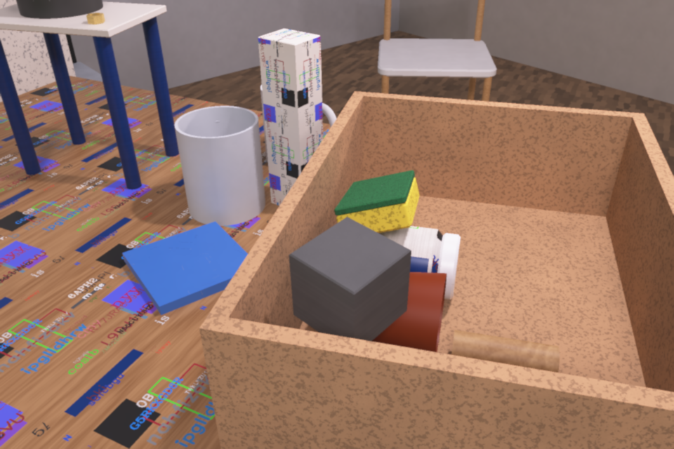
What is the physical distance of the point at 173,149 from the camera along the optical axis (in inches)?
31.60

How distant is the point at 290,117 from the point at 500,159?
0.23m

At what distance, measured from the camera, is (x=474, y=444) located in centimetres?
33.6

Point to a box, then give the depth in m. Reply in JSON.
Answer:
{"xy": [291, 104], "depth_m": 0.610}

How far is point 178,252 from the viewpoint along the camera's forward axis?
59.8 cm

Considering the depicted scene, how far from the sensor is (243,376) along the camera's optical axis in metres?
0.35

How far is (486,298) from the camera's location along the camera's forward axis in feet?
1.78

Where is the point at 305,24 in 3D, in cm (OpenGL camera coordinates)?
(-20.1, 128.9, -384.7)

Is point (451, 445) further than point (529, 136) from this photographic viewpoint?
No

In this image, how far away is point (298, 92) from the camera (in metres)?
0.60

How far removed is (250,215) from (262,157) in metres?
0.16

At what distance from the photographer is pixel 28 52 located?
1013 mm

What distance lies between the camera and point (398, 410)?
33.7cm

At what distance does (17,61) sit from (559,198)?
34.83 inches

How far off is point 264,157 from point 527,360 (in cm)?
47.0

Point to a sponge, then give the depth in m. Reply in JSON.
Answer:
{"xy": [381, 202], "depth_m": 0.481}

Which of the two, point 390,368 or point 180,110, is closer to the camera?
point 390,368

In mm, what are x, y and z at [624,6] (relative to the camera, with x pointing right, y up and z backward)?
(1505, 1141, -3132)
